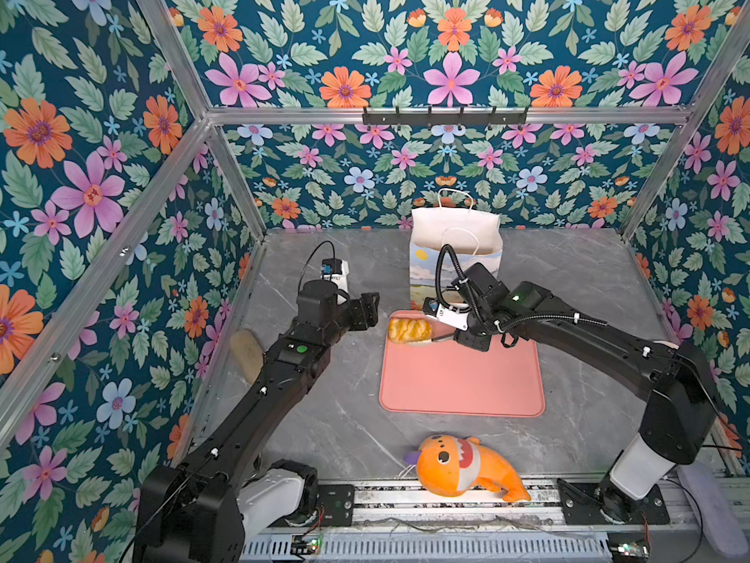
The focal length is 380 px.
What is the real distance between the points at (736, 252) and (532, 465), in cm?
64.3
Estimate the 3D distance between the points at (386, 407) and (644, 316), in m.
0.728
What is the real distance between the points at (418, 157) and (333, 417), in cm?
70.0
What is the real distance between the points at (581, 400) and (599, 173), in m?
0.631
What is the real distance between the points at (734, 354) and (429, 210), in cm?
76.1
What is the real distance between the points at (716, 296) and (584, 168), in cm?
46.0
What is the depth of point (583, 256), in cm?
116.9
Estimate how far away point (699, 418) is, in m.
0.473
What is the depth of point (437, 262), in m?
0.706
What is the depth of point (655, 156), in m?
1.057
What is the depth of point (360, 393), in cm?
91.0
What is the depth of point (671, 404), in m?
0.431
